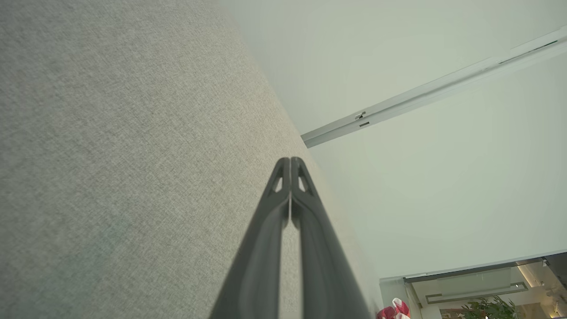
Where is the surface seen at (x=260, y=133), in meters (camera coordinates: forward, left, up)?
(0.306, 0.033, 0.027)

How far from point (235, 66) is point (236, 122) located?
0.344ft

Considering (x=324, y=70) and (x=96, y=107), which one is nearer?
(x=96, y=107)

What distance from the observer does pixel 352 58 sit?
669 millimetres

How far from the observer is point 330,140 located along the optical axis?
84.4cm

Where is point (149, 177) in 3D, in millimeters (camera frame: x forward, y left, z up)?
(155, 98, -19)

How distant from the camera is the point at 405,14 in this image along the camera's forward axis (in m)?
0.581

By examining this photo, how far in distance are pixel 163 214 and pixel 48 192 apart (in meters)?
0.065

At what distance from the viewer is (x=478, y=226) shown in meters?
0.903

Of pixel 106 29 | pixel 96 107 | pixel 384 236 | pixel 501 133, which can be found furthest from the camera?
pixel 384 236

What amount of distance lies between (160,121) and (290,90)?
0.625 meters

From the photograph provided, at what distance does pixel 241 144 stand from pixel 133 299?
171 mm

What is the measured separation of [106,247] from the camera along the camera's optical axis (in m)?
0.123

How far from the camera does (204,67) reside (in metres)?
0.251

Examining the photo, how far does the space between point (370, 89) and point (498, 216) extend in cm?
78.2

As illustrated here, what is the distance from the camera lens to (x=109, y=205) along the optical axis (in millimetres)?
130

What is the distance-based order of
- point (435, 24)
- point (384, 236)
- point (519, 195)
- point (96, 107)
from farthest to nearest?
point (384, 236) → point (519, 195) → point (435, 24) → point (96, 107)

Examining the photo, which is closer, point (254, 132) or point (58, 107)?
point (58, 107)

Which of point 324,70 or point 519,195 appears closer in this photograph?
point 324,70

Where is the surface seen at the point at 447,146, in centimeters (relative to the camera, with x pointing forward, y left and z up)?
(75.8, -58.7, 1.9)

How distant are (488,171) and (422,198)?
246 millimetres

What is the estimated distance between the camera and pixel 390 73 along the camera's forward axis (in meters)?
0.672

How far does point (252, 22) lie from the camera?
663 mm
